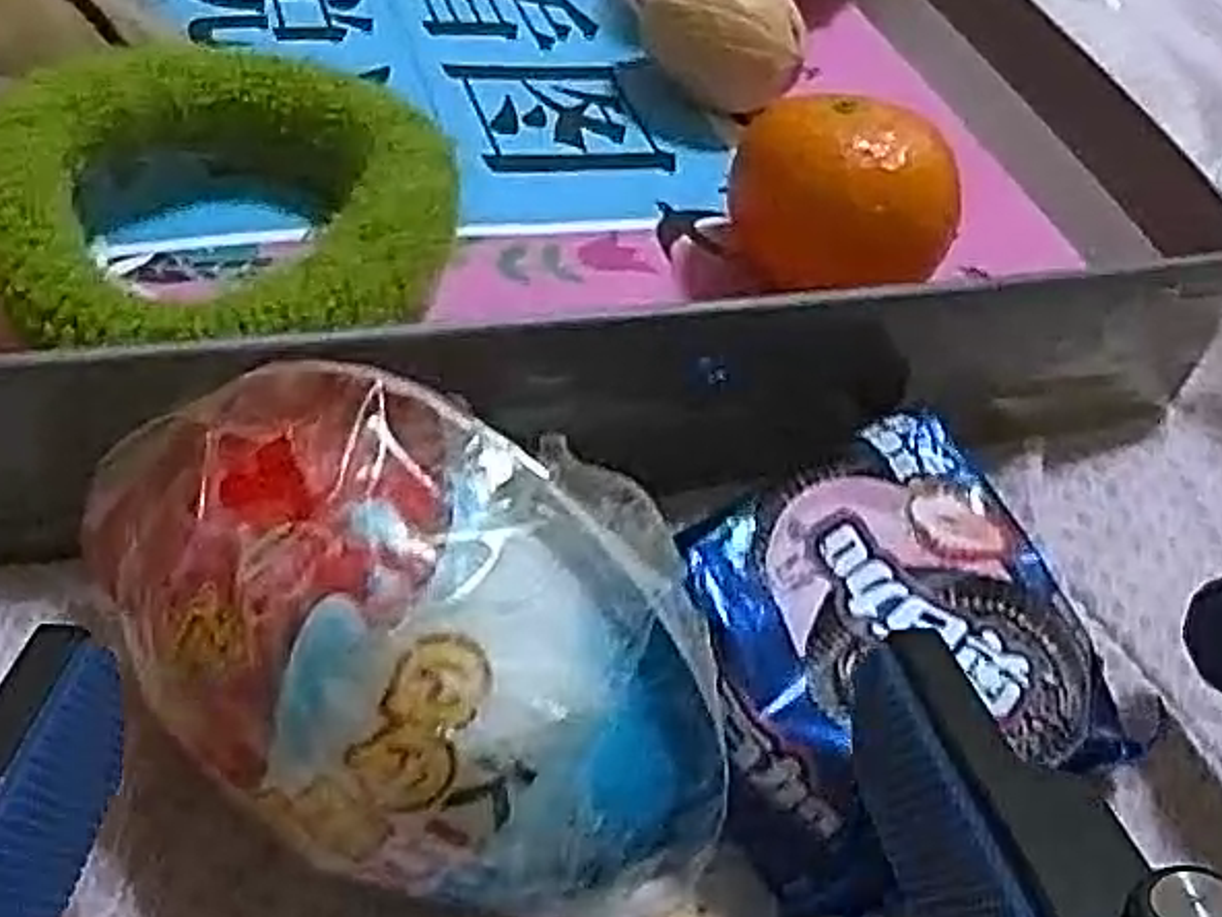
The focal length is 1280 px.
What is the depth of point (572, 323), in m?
0.16
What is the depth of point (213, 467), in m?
0.12
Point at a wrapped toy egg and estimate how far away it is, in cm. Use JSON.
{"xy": [407, 643], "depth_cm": 11.2}
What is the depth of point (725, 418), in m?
0.18
